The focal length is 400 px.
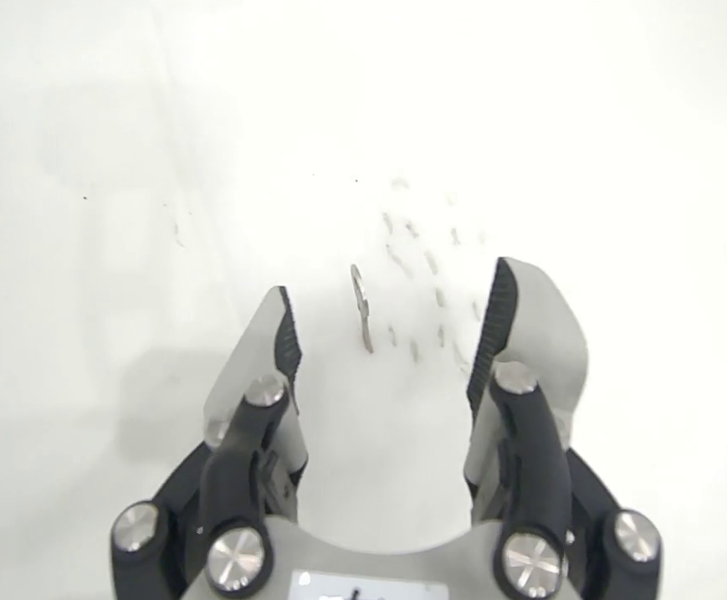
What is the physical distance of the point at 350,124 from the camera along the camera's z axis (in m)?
0.16

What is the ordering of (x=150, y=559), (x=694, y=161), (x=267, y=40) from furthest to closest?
1. (x=694, y=161)
2. (x=267, y=40)
3. (x=150, y=559)

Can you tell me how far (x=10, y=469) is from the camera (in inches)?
5.06

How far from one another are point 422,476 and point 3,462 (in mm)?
143

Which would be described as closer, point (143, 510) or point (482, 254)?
point (143, 510)

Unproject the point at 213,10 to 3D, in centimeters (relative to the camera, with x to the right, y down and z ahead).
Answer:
(-6.1, -11.9, 15.8)

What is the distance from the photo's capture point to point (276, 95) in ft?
0.51

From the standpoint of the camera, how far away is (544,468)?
70 mm

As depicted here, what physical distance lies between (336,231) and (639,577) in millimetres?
126

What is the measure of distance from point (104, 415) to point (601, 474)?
18.5 cm

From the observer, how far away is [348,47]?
0.535ft

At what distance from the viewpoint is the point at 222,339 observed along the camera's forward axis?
14.2 centimetres

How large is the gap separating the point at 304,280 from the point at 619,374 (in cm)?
13.3

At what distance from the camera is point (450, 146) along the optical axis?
163mm

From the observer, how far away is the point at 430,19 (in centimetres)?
17.1

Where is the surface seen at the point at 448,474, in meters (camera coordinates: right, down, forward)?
(0.032, 0.062, 0.146)

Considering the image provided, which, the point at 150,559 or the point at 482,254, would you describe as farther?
the point at 482,254

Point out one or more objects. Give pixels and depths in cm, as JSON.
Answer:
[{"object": "thin silver key", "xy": [361, 308], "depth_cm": 14.9}]
